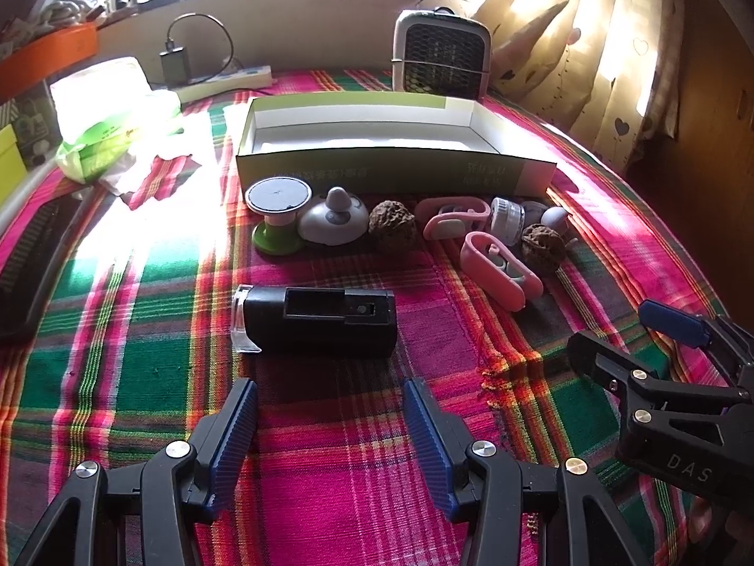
Of the long open box and the round spool, which has the smaller depth?
the round spool
For my depth test, please say which of the green packet and the counter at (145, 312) is the farther object.
the green packet
I need to know which is nearer the camera, the black block or the white cap.
the black block
Planning a pinch grasp on the black block: how wide is it?
25 mm
Depth reading at the white knob?
166 mm
